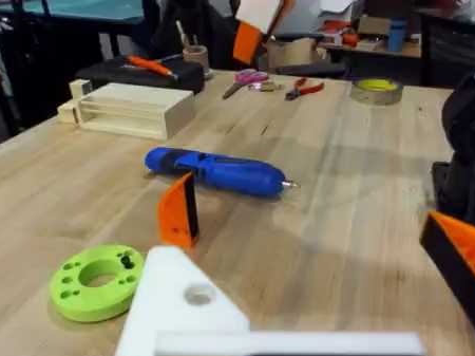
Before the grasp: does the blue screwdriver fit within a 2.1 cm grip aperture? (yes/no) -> No
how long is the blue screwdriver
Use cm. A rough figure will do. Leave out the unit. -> 22
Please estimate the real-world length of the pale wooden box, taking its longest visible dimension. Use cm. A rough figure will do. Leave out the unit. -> 21
